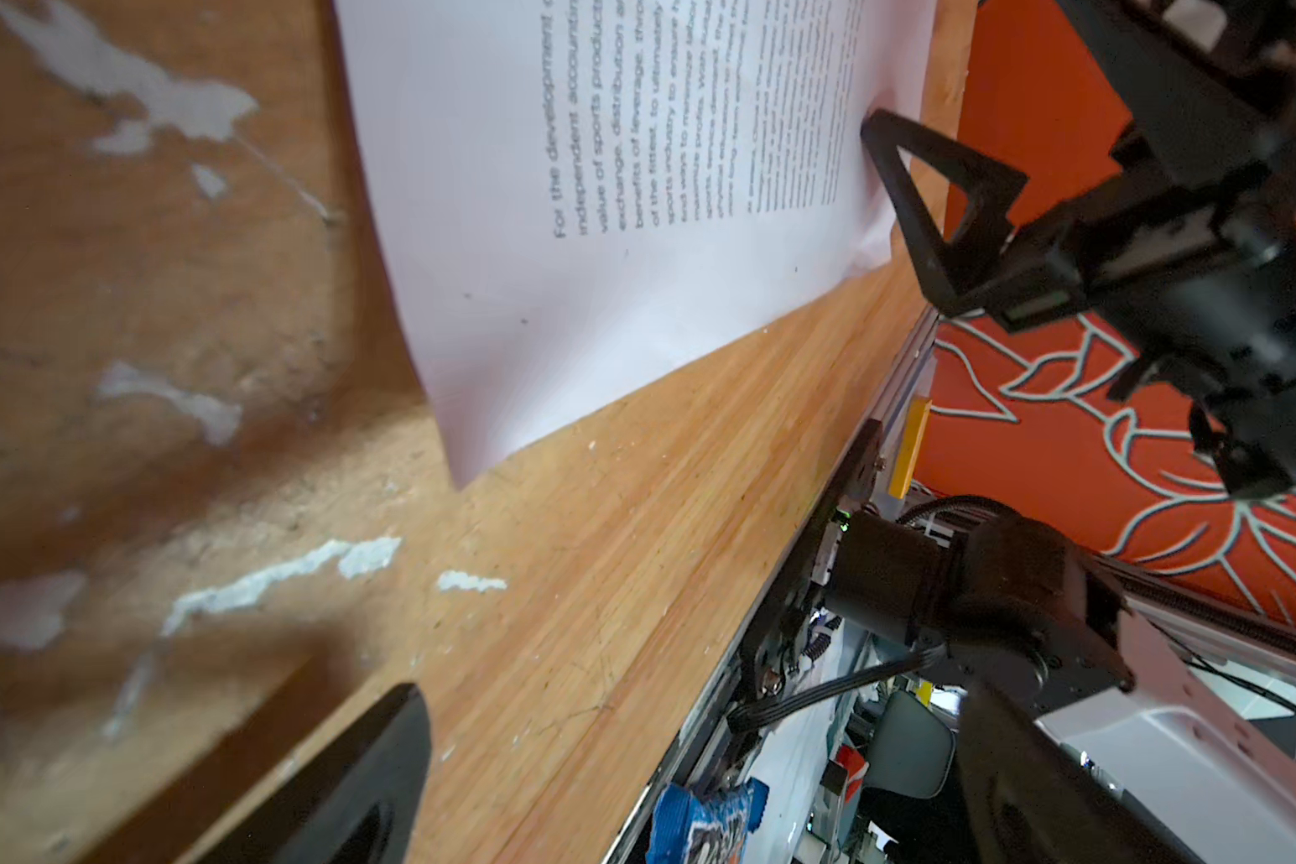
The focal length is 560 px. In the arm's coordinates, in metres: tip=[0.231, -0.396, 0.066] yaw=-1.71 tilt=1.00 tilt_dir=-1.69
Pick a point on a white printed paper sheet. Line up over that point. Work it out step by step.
White printed paper sheet: pixel (617, 73)
Going straight down, the gripper lands at: (479, 588)
Offset right in the picture ≈ 0.049 m
Offset up in the picture ≈ 0.091 m
Picture right, in the arm's axes = (cos(yaw), sin(yaw)) = (cos(-1.71), sin(-1.71)) = (-0.139, -0.990)
Picture up, in the arm's axes = (-sin(yaw), cos(yaw)) = (0.990, -0.139)
Move = offset right × picture right + offset up × picture up = 0.049 × (-0.139, -0.990) + 0.091 × (0.990, -0.139) = (0.083, -0.061) m
Target = tip + move = (0.231, -0.396) + (0.083, -0.061) = (0.314, -0.457) m
Length of the move = √(0.083² + (-0.061)²) = 0.103 m
Lined up to begin with (within 0.02 m)? 0.103 ≥ 0.02, so no
